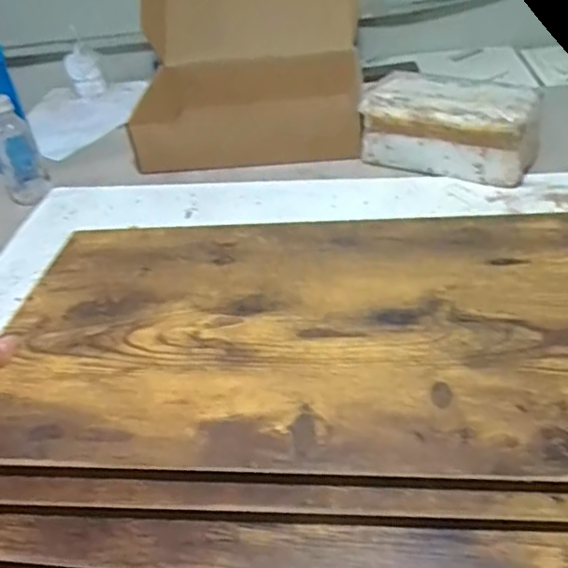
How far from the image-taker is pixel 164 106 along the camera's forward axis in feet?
3.313

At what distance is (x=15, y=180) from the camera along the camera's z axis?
90.8 cm

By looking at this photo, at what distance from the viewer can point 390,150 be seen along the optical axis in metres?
0.835

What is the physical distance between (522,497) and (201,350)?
0.231 metres

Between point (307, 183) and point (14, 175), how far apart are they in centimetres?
45.9

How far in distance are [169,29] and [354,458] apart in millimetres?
928

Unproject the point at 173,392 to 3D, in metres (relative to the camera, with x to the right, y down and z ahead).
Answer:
(-0.075, 0.074, 0.395)

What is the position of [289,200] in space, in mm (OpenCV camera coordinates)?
(7, -116, 809)

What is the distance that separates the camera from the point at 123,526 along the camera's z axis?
0.347 m

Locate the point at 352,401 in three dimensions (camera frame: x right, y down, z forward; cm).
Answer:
(4.4, 7.5, 37.2)

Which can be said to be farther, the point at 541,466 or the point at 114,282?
the point at 114,282

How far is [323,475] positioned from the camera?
0.338m

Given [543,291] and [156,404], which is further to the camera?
[543,291]

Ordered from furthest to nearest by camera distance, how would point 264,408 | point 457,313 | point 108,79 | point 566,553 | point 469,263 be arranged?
point 108,79, point 469,263, point 457,313, point 264,408, point 566,553

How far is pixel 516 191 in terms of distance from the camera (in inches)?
30.42

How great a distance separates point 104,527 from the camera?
0.349m

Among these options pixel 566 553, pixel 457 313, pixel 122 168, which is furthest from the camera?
pixel 122 168

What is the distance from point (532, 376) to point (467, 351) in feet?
0.146

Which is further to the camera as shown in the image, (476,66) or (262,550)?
(476,66)

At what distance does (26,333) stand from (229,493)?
22.9 centimetres

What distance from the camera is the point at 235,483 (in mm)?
345

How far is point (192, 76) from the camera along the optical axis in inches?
40.70

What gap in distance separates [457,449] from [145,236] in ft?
1.150
